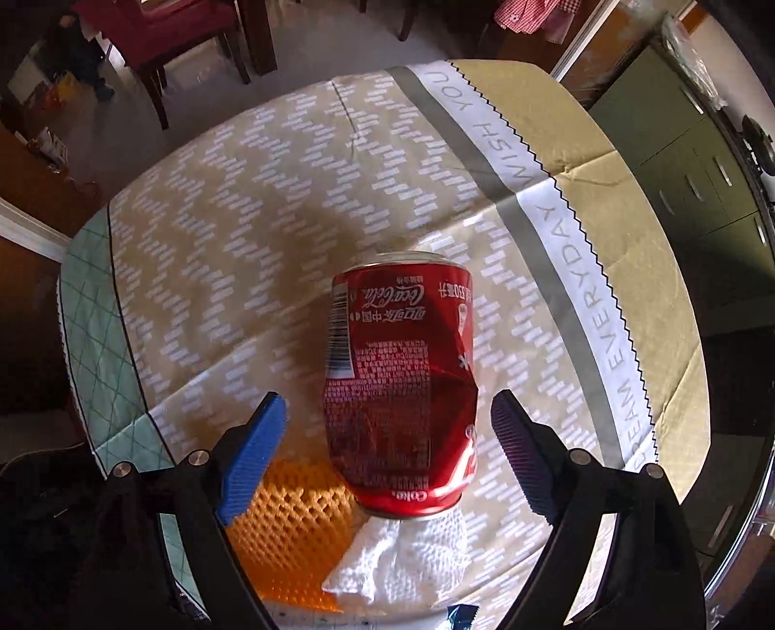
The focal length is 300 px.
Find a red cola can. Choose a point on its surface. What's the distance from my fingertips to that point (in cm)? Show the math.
Where the fingertips would meet: pixel (386, 402), depth ≈ 12.9 cm
Red cola can: pixel (399, 397), depth ≈ 10.6 cm
Ahead = object depth - fingertip depth = 10.6 - 12.9 = -2.3 cm
Right of the fingertips ≈ 0.5 cm
Down from the fingertips ≈ -0.9 cm
Straight-line distance = sqrt(ahead^2 + right^2 + down^2) = sqrt((-2.3)^2 + 0.5^2 + (-0.9)^2) = 2.5 cm
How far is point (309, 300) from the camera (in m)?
0.157
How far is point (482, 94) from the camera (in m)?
0.196
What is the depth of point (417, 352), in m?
0.108
